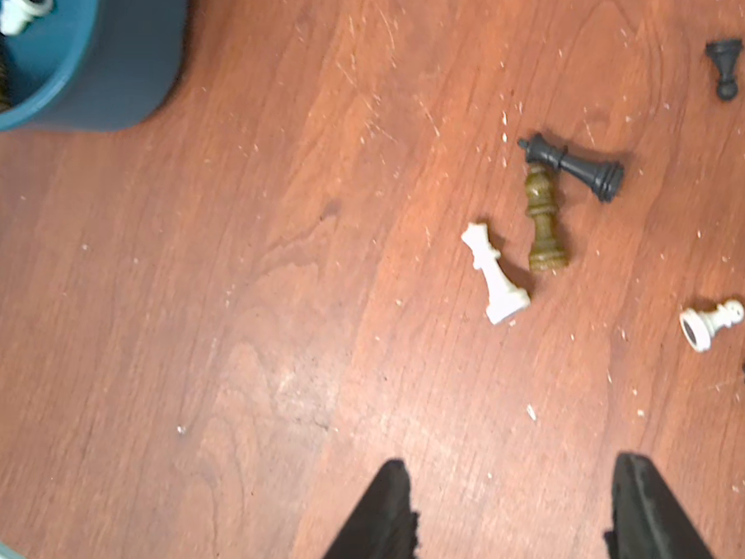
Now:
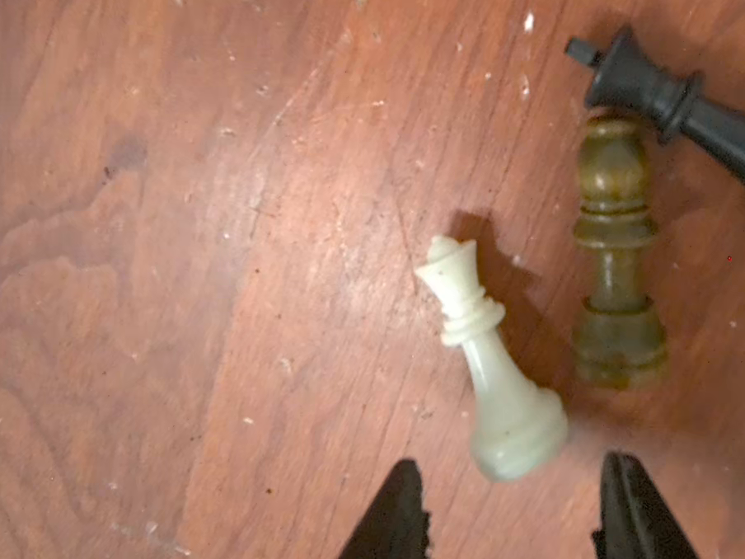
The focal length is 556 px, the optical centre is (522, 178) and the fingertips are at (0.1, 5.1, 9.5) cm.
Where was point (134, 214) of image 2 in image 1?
[331, 237]
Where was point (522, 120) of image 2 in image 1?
[504, 175]
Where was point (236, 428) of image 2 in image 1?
[371, 343]
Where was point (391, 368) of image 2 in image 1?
[450, 294]
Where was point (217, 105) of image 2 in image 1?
[375, 183]
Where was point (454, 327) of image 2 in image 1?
[478, 262]
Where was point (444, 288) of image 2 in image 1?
[473, 244]
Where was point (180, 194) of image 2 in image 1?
[354, 224]
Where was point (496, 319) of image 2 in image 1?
[495, 257]
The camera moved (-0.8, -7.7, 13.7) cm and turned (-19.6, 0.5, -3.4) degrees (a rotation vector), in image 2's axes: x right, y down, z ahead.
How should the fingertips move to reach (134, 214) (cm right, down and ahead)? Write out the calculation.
Same point in image 1: (331, 237)
Lens distortion: small
With the camera's turn undone = (331, 237) rotated by (19.6, -0.5, 3.4) degrees = (323, 32)
Shift in x = 323 − 134 = 189 px
Pixels from centre = 323 − 522 = -199 px
Depth = (focal length × move right − pixels from centre × move ahead) / shift = (556 × (-0.8) − (-199) × 13.7) / 189 = (-444.8 − (-2726.3)) / 189 = 2281.5 / 189 = 12.1 cm
Right of the camera = (x − centre x) × depth / focal length = (134 − 522) × 12.1 / 556 = -8.4 cm
Down from the camera = (y − centre y) × depth / focal length = (214 − 178) × 12.1 / 556 = 0.8 cm
From the fingertips = (right, down, depth) − fingertips = (-8.4, 0.8, 12.1) − (0.1, 5.1, 9.5) = (-8.5, -4.3, 2.6) cm
Would the fingertips close on that exact spot? no
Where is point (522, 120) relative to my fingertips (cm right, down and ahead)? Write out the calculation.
Same point in image 1: (504, 175)
Lens distortion: small
With the camera's turn undone = (504, 175) rotated by (19.6, -0.5, 3.4) degrees = (504, -25)
Shift in y = -25 − 120 = -145 px
Pixels from centre = -25 − 178 = -203 px
Depth = (focal length × move down − pixels from centre × move ahead) / shift = (556 × (-7.7) − (-203) × 13.7) / (-145) = (-4281.2 − (-2781.1)) / (-145) = -1500.1 / (-145) = 10.3 cm
Right of the camera = (x − centre x) × depth / focal length = (522 − 522) × 10.3 / 556 = 0.0 cm
Down from the camera = (y − centre y) × depth / focal length = (120 − 178) × 10.3 / 556 = -1.1 cm
From the fingertips = (right, down, depth) − fingertips = (0.0, -1.1, 10.3) − (0.1, 5.1, 9.5) = (-0.1, -6.2, 0.8) cm
Would the fingertips close on that exact spot? no
